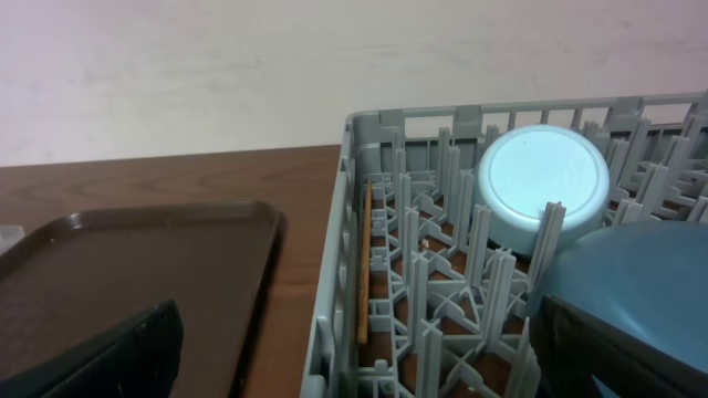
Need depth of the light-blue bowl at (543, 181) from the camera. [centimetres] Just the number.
29.0
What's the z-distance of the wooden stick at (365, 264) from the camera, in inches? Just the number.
12.7
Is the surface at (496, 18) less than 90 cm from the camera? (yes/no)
Yes.
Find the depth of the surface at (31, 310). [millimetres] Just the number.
328
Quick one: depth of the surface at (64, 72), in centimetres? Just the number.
56.4
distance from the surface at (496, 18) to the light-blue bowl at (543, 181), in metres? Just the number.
0.342
